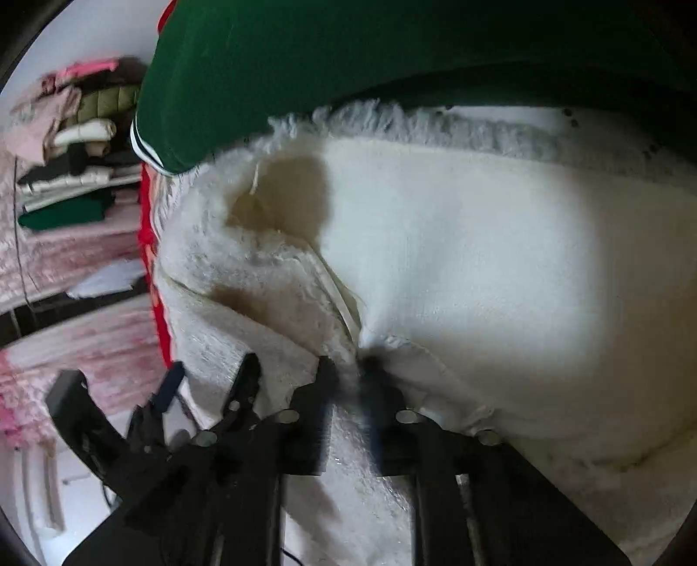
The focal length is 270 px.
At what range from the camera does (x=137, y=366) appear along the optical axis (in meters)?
1.25

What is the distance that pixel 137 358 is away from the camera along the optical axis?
1266 mm

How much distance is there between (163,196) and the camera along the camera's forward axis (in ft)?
1.05
